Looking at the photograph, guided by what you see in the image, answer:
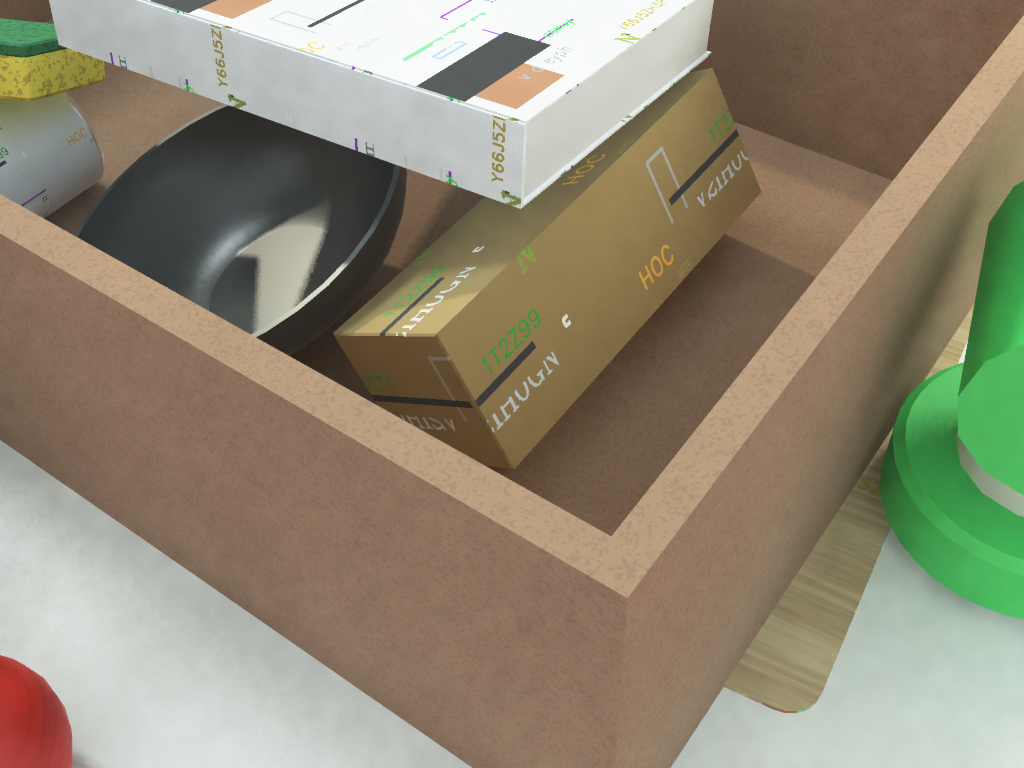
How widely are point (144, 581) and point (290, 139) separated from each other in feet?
0.783

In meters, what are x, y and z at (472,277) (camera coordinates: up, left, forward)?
(0.042, 0.016, 0.473)

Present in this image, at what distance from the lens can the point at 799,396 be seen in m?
0.339

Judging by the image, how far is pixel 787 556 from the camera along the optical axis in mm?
440

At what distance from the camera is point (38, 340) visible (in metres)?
0.418

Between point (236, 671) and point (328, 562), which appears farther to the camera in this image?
point (236, 671)

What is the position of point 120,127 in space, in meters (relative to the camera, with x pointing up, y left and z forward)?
(0.149, 0.227, 0.691)

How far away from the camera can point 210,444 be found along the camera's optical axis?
38.0 centimetres

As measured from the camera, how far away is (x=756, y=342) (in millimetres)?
560

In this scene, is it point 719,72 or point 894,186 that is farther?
point 719,72

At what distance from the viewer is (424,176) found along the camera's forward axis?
65.1 cm

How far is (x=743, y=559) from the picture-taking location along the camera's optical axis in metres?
0.373

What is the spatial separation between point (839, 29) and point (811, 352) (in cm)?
32.7

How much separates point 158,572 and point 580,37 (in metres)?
0.279

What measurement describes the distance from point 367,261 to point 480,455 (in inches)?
3.73

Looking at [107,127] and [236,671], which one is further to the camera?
[107,127]

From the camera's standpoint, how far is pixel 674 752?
0.420 meters
